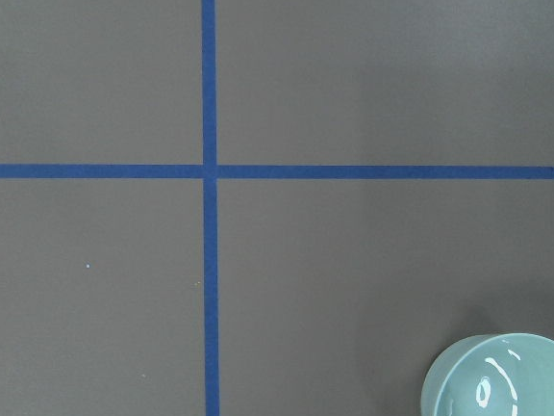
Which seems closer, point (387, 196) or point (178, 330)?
point (178, 330)

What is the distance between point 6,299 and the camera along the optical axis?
30.7 cm

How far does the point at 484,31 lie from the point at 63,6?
320 mm

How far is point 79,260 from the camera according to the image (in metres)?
0.31

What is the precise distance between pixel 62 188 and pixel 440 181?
28.1 centimetres

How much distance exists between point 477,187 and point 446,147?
0.128ft

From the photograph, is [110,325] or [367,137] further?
[367,137]

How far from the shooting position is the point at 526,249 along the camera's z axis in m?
0.35

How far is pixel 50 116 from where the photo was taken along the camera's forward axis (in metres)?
0.32

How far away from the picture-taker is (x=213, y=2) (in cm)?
33.4

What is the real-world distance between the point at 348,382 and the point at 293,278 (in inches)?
3.44

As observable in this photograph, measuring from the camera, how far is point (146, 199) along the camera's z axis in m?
0.32

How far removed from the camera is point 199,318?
1.053 feet

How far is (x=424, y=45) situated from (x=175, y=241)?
24.3 cm

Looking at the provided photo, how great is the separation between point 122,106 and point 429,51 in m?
0.24

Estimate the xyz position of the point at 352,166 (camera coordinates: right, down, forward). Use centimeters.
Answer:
(5.7, -3.2, 34.0)

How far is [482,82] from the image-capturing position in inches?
13.99

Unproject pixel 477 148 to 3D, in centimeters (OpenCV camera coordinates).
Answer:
(15.6, -4.6, 35.2)

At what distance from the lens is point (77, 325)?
311 mm

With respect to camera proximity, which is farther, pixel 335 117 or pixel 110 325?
pixel 335 117

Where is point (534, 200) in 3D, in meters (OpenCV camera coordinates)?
(0.202, -0.006, 0.355)
